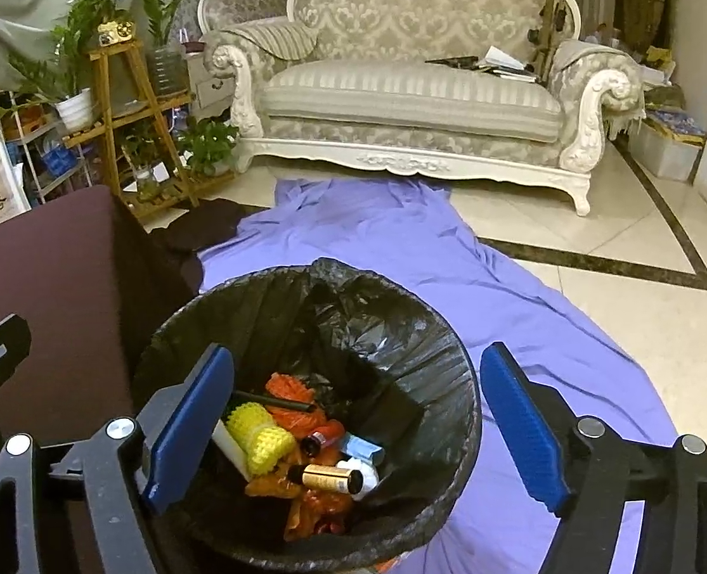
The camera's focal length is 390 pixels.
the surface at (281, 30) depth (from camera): 162.3 cm
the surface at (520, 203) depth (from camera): 151.0 cm
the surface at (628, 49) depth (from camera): 214.6 cm
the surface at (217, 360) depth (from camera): 10.7 cm
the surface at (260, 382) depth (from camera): 39.9 cm
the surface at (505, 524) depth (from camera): 59.6 cm
